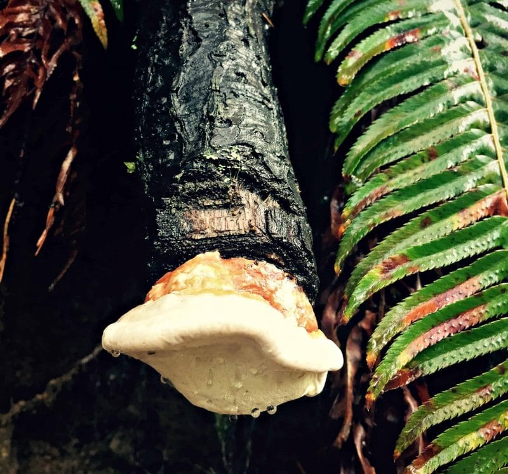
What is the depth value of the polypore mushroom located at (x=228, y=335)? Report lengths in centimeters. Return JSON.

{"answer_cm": 37.8}

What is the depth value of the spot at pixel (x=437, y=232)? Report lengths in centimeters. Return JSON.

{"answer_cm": 48.2}

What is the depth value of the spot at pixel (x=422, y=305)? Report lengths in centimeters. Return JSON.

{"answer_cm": 46.3}

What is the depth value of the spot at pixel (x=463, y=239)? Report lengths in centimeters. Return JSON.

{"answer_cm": 48.0}

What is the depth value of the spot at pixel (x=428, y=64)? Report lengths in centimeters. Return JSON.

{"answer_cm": 53.5}

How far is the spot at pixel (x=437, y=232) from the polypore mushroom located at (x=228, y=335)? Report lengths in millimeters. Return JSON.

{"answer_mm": 174}

